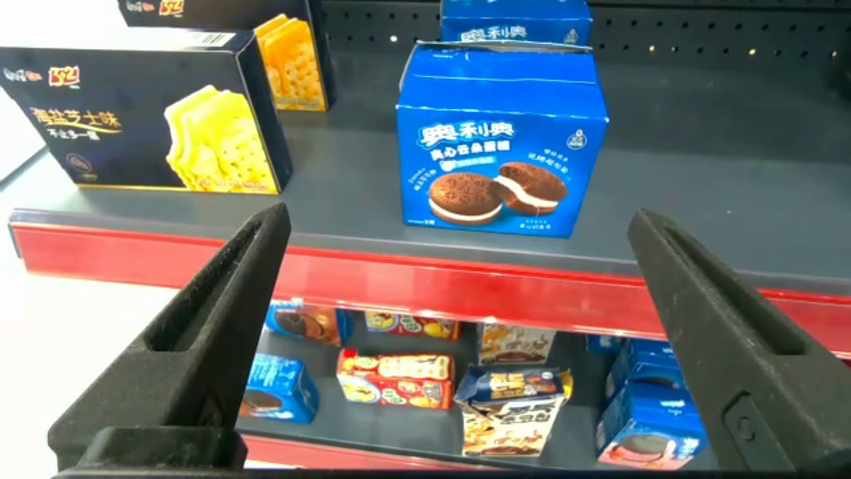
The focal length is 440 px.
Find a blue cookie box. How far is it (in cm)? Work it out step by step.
Location: (476, 20)
Edges: (442, 22), (591, 22)
Span in the image = 591 - 442 = 149 px
Real span ≈ 9.2 cm
Depth = focal length × real span / span in the image = 440 × 9.2 / 149 = 27.2 cm
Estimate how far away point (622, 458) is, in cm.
51.5
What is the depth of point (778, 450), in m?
0.072
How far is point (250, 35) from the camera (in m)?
0.243
